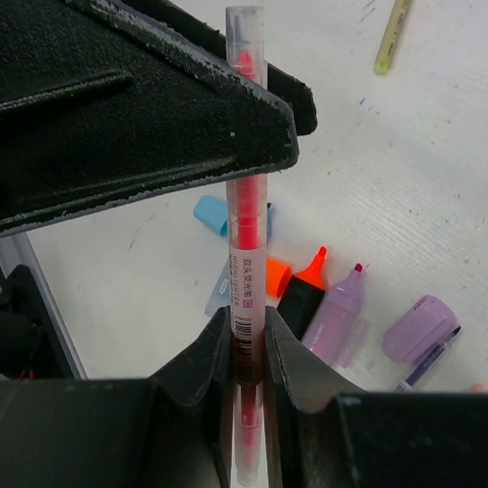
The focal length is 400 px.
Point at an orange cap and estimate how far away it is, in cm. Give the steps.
Position in the image: (278, 271)
Edge pixels: (269, 294), (280, 262)
Apparent size = √((280 - 269)² + (294 - 262)²) = 34 px
Actual size ≈ 2.6 cm
Distance from the camera = focal length × actual size / apparent size = 400 × 2.6 / 34 = 30.6 cm
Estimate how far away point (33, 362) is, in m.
0.40
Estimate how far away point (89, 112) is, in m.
0.08
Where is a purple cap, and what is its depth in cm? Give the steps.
Position in the image: (429, 320)
Edge pixels: (390, 358), (446, 305)
Apparent size = √((446 - 390)² + (358 - 305)²) = 77 px
Actual size ≈ 4.5 cm
Distance from the camera = focal length × actual size / apparent size = 400 × 4.5 / 77 = 23.4 cm
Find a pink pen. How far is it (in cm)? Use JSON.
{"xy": [244, 20], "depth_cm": 8.3}
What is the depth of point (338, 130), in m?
0.32
